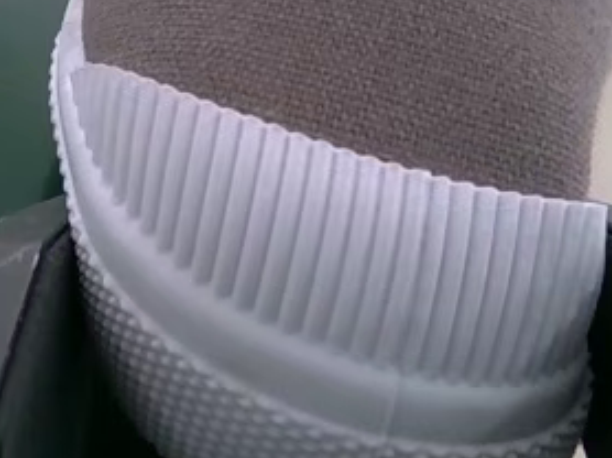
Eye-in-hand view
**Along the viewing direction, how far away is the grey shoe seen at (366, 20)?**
approximately 3.1 inches

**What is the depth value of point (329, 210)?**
approximately 2.8 inches

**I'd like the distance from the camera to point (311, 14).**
approximately 3.1 inches

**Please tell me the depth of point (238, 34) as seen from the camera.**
approximately 3.1 inches

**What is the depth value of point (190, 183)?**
approximately 2.9 inches

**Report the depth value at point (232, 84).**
approximately 3.0 inches

